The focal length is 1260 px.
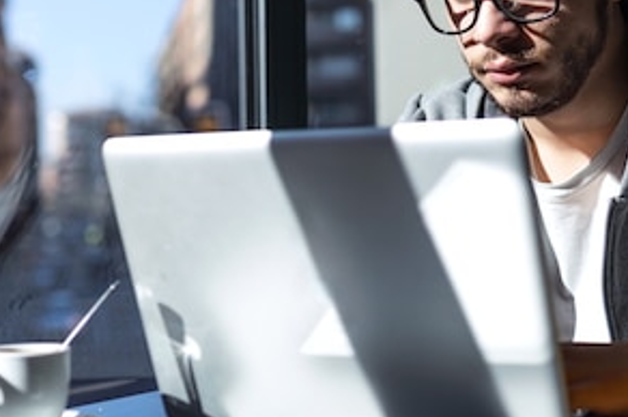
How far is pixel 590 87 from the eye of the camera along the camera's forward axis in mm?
1419

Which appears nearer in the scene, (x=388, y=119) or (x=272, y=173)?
(x=272, y=173)

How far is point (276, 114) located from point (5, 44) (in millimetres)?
614

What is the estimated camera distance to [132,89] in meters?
5.12

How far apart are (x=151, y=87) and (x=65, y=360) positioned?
4.64 m

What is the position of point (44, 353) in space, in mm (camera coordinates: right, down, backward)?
(-186, 100, -906)

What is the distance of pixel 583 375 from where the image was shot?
0.86 m

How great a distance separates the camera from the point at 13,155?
1.98 metres

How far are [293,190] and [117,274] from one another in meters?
0.29

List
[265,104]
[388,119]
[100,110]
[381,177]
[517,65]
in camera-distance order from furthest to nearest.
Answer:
[100,110] > [388,119] > [265,104] > [517,65] > [381,177]

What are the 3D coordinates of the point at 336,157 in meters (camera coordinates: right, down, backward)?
(0.01, -0.03, -0.79)

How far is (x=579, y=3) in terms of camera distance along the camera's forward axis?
4.46ft

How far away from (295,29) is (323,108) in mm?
202

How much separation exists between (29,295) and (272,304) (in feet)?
2.45

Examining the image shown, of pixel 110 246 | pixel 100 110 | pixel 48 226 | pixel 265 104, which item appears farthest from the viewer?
pixel 100 110

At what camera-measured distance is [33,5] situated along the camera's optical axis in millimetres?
4854

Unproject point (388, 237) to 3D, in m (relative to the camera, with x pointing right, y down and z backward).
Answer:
(0.05, 0.02, -0.79)

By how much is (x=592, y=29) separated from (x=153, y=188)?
0.66 m

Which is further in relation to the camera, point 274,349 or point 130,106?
point 130,106

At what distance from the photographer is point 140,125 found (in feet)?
13.0

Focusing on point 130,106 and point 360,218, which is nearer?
point 360,218

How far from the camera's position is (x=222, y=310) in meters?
0.90

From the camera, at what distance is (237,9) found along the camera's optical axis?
1.91 metres
